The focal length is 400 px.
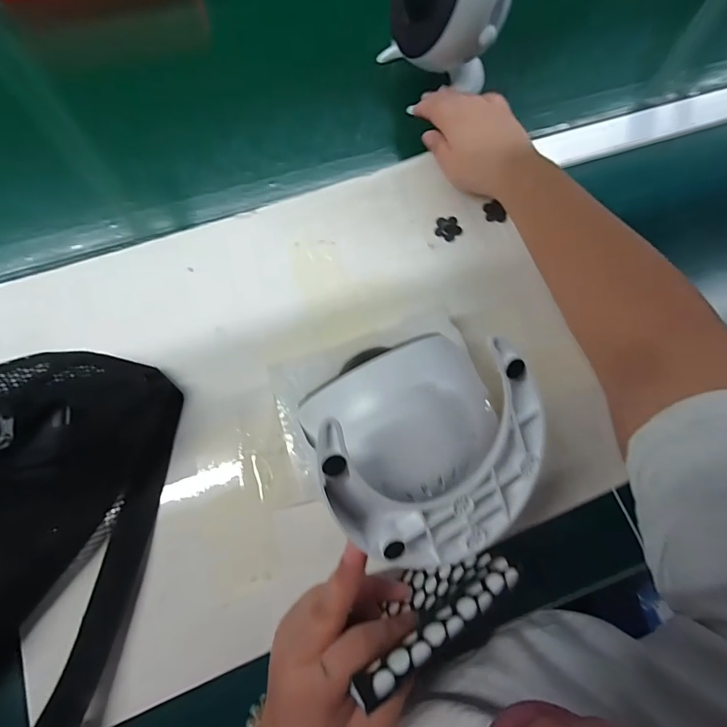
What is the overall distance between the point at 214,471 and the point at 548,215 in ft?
1.10

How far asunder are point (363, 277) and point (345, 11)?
579 mm

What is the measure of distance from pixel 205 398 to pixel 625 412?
315 millimetres

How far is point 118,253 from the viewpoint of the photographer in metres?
0.37

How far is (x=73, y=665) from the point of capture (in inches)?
9.97

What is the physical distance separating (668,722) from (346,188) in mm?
413

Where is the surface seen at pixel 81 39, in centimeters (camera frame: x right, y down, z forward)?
(-41.3, -47.4, 58.0)

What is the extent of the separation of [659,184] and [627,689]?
448mm

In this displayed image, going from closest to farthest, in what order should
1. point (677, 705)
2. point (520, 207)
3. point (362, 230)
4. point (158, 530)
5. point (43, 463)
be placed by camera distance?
point (677, 705) → point (43, 463) → point (158, 530) → point (520, 207) → point (362, 230)

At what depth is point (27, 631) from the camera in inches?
10.56

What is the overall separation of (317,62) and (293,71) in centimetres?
4.6

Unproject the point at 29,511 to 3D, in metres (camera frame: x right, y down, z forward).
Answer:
(-0.219, 0.097, 0.260)

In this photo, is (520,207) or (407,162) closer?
(520,207)

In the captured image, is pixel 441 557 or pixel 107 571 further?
pixel 107 571

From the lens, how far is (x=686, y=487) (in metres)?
0.21

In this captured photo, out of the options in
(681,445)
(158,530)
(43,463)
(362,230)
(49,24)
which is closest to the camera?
(681,445)

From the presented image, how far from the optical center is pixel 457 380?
22.1 cm

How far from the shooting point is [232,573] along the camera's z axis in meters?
0.28

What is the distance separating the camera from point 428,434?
21.4cm

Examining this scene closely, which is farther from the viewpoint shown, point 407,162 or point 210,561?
point 407,162

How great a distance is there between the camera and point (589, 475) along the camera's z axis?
291mm

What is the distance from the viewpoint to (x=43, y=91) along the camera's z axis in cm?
60.0

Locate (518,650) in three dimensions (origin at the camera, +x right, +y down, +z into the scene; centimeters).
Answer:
(9.8, 18.1, 25.0)
